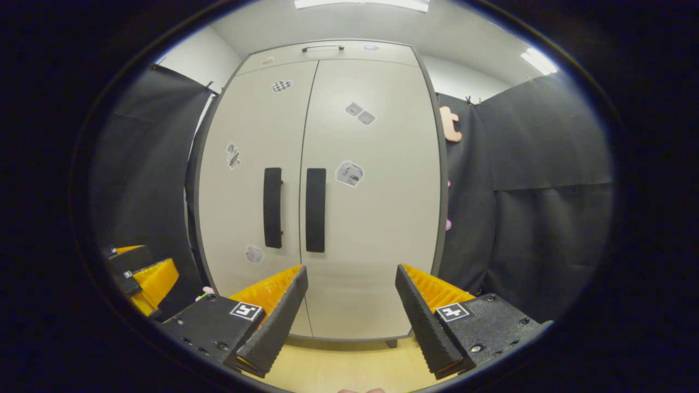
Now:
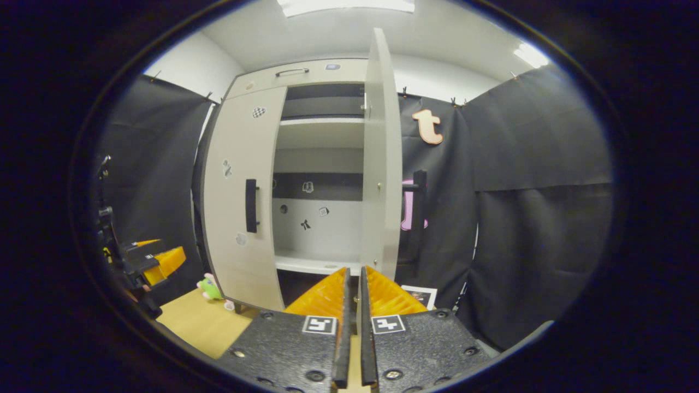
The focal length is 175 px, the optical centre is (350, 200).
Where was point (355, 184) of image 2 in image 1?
hidden
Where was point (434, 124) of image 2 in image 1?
[454, 122]
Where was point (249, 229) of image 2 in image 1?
[270, 241]
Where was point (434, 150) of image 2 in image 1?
[455, 148]
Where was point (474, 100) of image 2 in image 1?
[489, 99]
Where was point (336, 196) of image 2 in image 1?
hidden
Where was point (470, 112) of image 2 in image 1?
[485, 112]
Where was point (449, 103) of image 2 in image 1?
[465, 102]
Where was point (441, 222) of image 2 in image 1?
[463, 222]
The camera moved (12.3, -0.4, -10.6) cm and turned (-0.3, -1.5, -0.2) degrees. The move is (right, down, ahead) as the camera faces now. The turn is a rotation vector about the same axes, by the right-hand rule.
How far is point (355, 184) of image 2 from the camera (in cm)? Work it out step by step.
Match in image 1: hidden, so can't triangulate
Depth ≈ 67.9 cm
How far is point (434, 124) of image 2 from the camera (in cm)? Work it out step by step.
Match in image 1: (454, 122)
Lens distortion: too large to triangulate
Depth ≈ 93.8 cm
